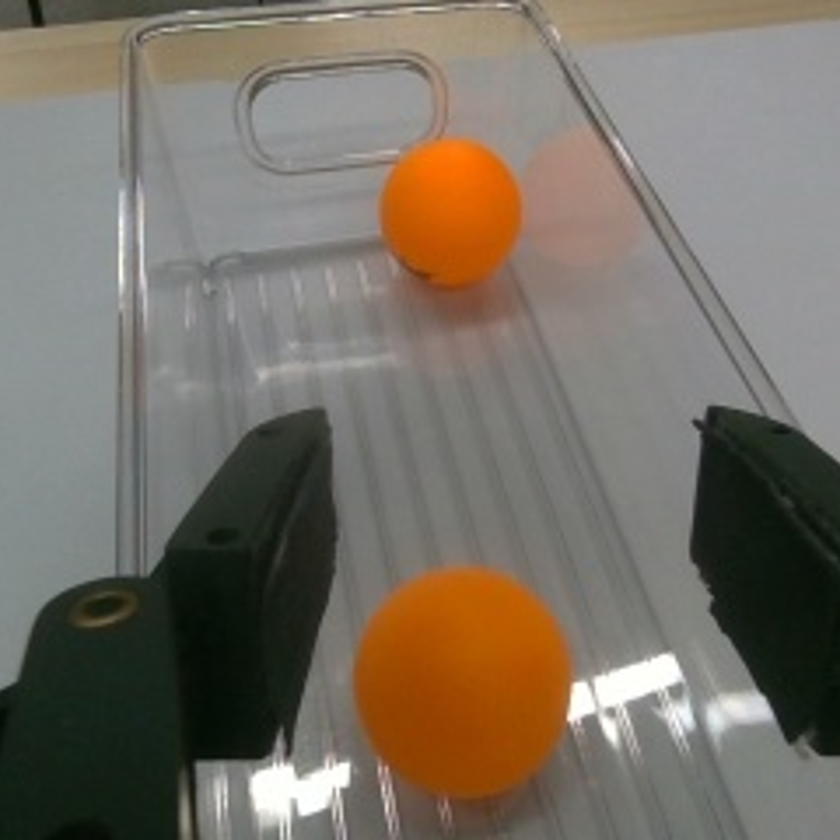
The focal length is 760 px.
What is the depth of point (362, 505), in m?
0.188
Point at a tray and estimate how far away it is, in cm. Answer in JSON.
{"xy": [509, 390], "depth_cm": 21.0}
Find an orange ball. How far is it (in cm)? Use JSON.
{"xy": [463, 652], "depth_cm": 12.8}
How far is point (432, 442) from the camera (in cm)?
19.9
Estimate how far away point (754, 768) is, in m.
0.155
